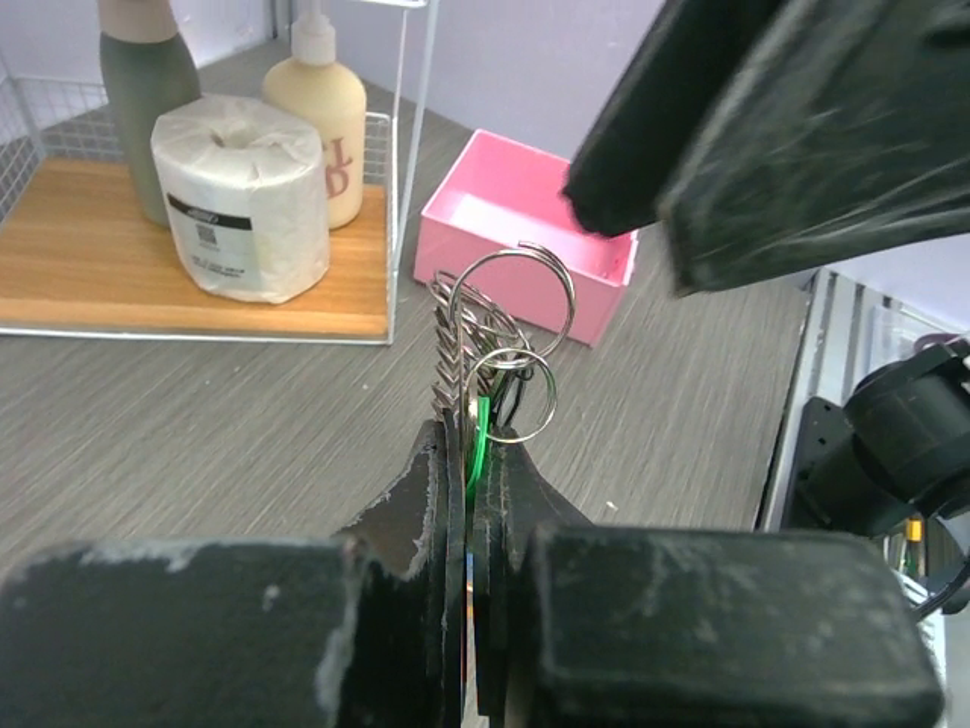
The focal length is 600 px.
Of the pink bin and the paper roll, nearest the camera position is the paper roll.
The real-world width of the paper roll is close to 10.8 centimeters.
